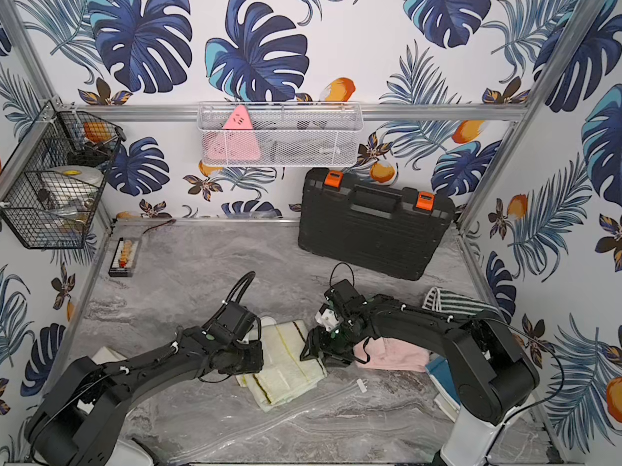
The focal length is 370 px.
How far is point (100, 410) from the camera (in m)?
0.439
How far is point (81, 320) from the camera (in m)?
1.035
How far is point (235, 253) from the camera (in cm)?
115.9
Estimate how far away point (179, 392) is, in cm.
88.4
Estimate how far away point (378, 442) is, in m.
0.818
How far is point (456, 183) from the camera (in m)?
1.157
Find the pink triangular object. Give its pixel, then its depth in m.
(236, 142), 0.899 m
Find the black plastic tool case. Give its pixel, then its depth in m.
(339, 218), 0.938 m
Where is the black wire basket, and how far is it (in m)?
(49, 193), 0.854 m
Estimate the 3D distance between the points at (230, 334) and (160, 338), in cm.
35.0
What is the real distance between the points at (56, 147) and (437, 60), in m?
0.975
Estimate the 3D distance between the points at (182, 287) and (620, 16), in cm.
112.7
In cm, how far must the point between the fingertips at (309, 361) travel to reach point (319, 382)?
5.6
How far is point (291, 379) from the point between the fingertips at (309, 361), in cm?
7.2
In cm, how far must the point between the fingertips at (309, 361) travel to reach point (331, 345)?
11.0
